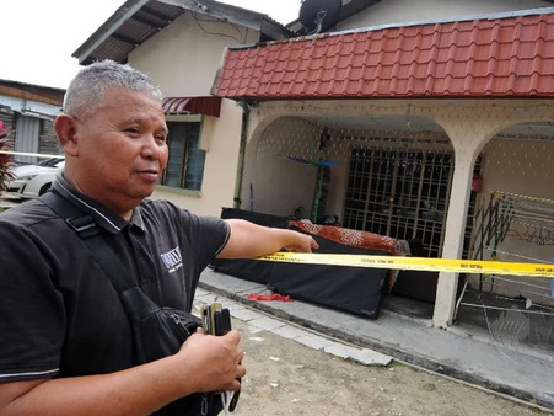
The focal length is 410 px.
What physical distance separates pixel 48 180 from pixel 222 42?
725 centimetres

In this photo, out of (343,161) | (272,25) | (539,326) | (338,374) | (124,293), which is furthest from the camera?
(343,161)

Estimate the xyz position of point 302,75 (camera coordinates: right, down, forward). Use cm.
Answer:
(36, -182, 568)

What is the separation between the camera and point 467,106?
15.6 feet

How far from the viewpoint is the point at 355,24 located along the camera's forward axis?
7.41 meters

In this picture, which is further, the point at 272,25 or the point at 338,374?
the point at 272,25

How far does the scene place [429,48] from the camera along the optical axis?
4.59 meters

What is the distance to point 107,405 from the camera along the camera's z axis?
936mm

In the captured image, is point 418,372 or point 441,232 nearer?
point 418,372

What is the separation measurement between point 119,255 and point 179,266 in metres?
0.28

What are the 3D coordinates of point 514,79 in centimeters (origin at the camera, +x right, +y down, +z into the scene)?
(238, -129, 395)

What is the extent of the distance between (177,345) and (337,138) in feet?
26.5

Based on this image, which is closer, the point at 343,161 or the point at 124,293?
the point at 124,293

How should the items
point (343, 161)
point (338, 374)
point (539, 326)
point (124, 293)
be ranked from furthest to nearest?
point (343, 161) > point (539, 326) > point (338, 374) > point (124, 293)

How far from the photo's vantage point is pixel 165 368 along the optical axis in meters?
0.99

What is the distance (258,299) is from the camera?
18.8ft

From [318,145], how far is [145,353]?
786cm

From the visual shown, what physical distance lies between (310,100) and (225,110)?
1.93 m

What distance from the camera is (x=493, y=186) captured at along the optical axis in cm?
699

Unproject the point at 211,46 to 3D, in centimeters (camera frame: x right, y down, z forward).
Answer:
(-122, -308, 799)

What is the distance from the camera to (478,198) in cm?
713

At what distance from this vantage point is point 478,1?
624 centimetres

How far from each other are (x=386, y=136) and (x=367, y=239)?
3.34 m
